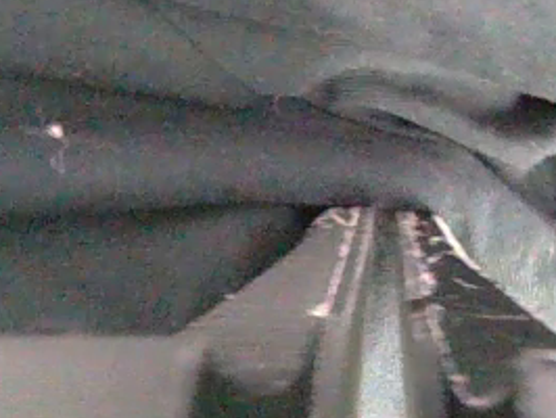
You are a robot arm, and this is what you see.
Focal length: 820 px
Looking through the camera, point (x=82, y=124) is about 4.8 in away.
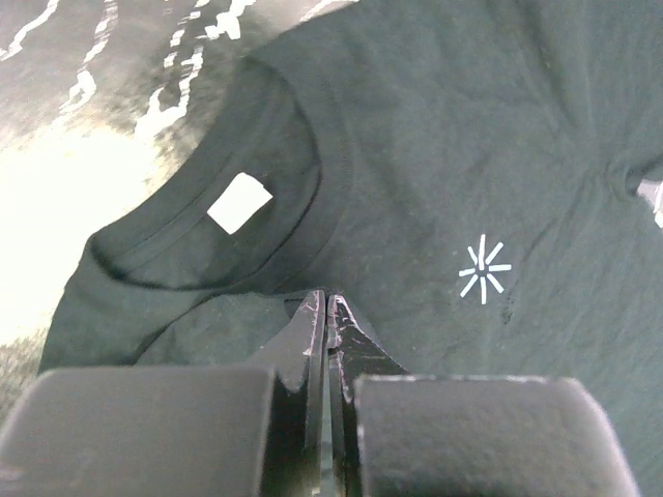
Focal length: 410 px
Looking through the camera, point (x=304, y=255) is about 10.6 in away.
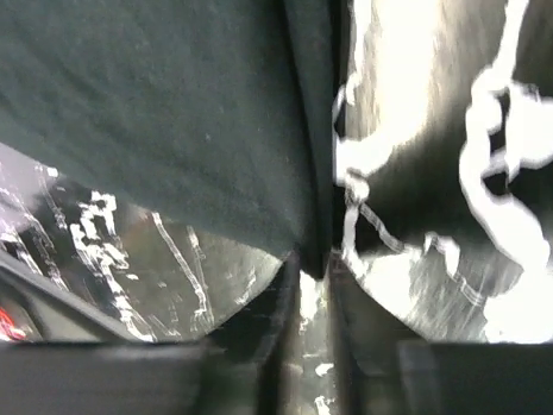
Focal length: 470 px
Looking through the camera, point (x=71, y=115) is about 7.6 in away.
